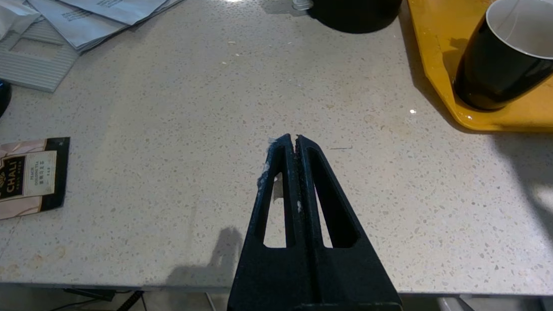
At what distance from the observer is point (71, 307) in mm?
1000

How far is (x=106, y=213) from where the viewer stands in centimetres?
32.5

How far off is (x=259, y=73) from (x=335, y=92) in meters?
0.10

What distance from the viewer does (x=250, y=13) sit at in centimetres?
47.7

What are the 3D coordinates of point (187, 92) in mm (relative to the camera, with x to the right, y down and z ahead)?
(-110, -78, 401)

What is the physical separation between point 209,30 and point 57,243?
32.3 centimetres

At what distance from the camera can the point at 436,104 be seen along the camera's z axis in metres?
0.40

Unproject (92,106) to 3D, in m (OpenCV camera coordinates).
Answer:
(-0.223, -0.060, 0.388)

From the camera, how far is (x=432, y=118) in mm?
392

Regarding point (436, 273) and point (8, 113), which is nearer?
point (436, 273)

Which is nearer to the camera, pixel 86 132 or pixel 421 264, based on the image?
pixel 421 264

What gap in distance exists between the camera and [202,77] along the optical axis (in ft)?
1.36

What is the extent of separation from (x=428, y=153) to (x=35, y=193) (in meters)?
0.42

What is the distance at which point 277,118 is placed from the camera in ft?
1.27

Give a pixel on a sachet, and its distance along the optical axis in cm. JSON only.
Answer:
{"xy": [21, 178], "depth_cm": 33.9}

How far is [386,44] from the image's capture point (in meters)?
0.45

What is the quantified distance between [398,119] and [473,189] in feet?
0.36

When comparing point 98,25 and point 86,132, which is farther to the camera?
point 98,25
